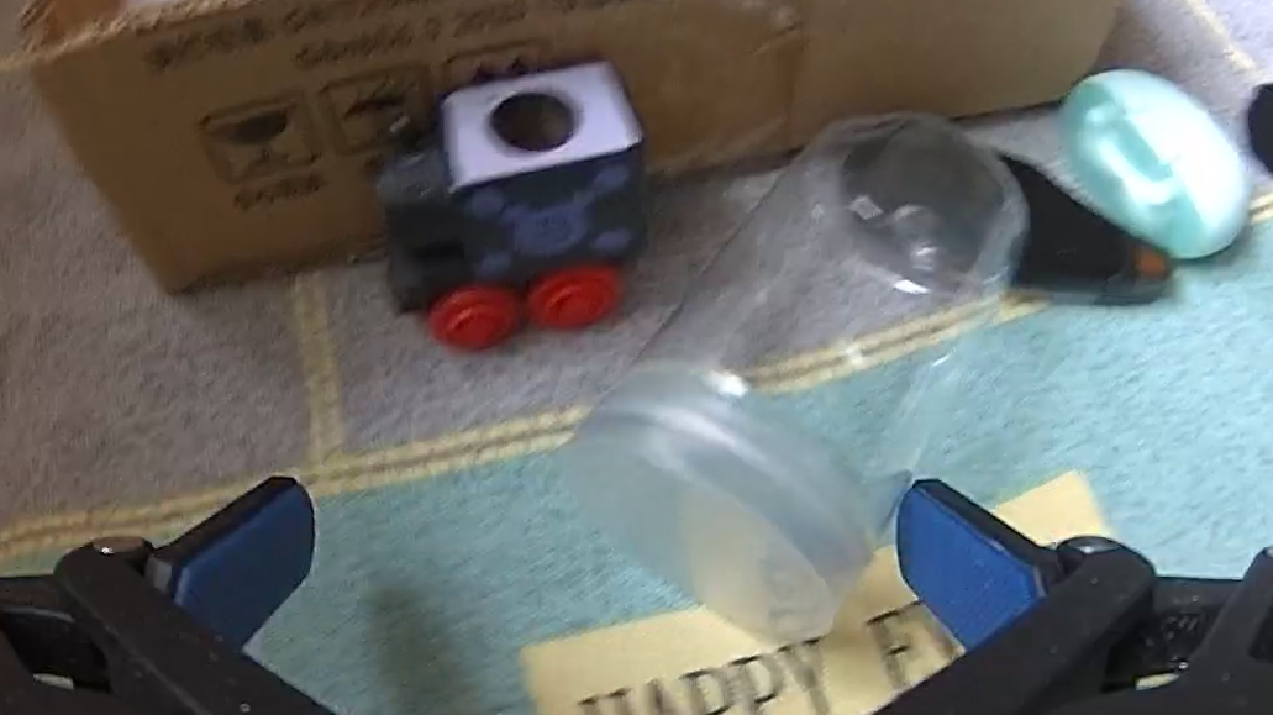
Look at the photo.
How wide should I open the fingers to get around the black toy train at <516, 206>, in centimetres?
The black toy train at <516, 206> measures 4.9 centimetres across.
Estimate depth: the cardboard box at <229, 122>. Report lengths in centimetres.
The depth of the cardboard box at <229, 122> is 16.6 centimetres.
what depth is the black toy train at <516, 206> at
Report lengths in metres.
The black toy train at <516, 206> appears at a camera distance of 0.166 metres.
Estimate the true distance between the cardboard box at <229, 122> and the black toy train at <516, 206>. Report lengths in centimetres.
The distance from the cardboard box at <229, 122> to the black toy train at <516, 206> is 5.9 centimetres.
